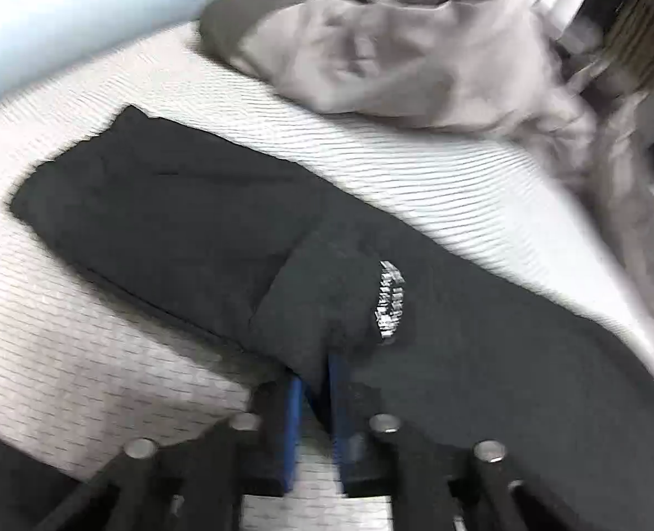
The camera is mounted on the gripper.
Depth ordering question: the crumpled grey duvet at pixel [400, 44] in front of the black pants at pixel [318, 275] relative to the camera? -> no
